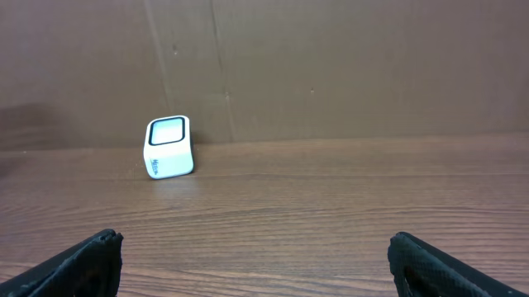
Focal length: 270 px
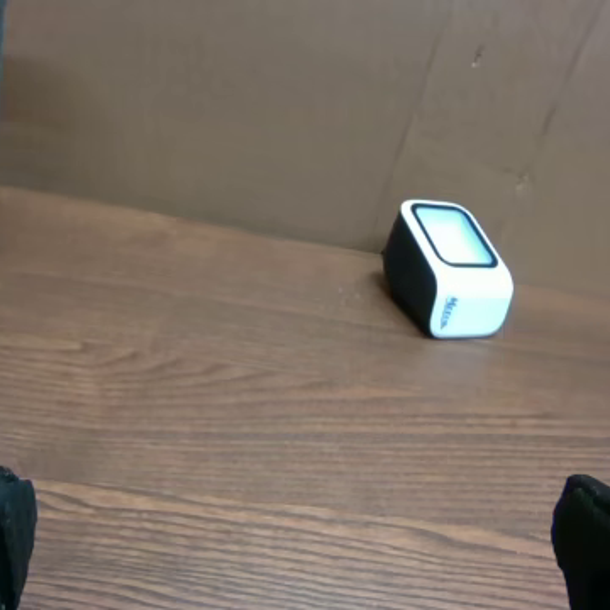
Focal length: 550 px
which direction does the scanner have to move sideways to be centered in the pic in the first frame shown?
Right
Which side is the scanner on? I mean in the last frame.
Right
